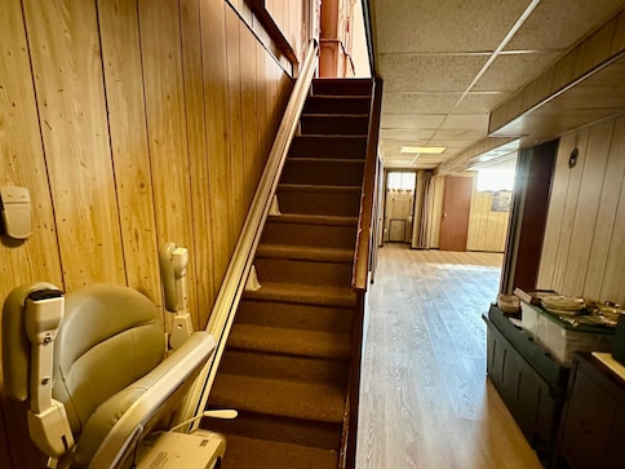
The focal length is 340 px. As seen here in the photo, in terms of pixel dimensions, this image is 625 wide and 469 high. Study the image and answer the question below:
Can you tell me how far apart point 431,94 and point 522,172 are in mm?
1641

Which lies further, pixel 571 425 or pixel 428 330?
pixel 428 330

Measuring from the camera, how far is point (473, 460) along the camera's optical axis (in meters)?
1.66

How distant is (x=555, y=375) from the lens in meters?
1.53

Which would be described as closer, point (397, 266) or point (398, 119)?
point (398, 119)

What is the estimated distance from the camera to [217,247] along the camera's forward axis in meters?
1.82

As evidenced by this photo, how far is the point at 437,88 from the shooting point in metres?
2.28

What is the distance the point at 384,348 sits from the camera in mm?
2990

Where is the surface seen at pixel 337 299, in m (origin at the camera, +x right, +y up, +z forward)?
(0.15, -0.36, 1.81)

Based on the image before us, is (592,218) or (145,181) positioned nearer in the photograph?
(145,181)

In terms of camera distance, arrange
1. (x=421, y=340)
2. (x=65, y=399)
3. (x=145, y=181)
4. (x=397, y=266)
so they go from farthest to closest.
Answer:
(x=397, y=266) > (x=421, y=340) > (x=145, y=181) > (x=65, y=399)

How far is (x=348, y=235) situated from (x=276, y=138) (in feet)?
2.82

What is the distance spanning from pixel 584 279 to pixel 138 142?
2.81 meters

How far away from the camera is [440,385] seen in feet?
7.78

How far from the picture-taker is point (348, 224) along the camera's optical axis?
7.07 ft

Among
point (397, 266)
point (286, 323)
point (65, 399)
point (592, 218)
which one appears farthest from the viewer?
point (397, 266)

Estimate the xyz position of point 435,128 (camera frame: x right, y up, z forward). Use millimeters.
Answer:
(1326, 1108, 3582)

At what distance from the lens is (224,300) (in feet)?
5.76

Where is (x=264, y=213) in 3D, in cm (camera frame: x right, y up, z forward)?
(-30, 12, 218)

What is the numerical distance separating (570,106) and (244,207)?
79.7 inches

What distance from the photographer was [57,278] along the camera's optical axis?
0.96 meters

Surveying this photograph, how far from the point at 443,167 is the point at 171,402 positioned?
23.7ft

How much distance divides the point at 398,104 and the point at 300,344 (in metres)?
2.04
